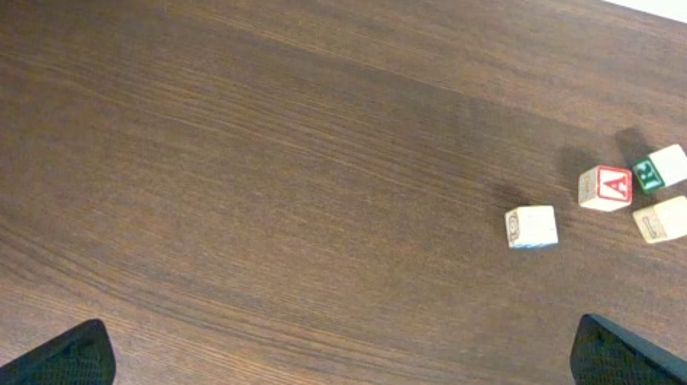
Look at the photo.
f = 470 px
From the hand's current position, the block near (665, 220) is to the right.
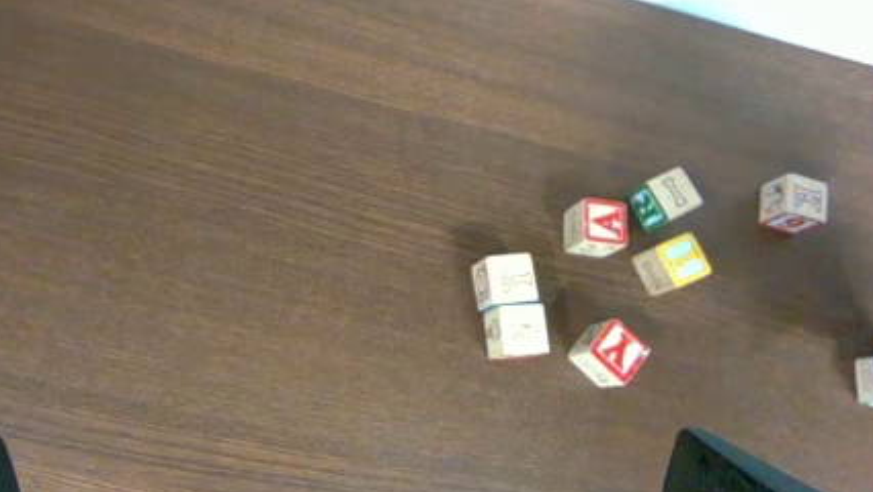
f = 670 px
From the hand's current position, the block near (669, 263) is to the right.
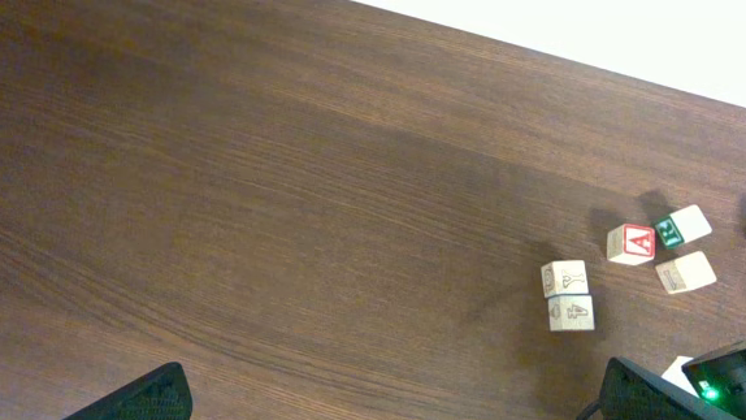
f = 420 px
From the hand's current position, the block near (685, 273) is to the right.
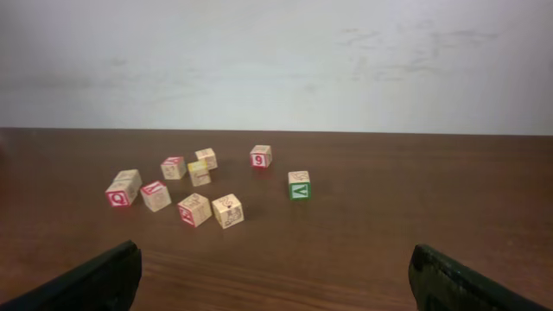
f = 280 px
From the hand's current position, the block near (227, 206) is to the left.
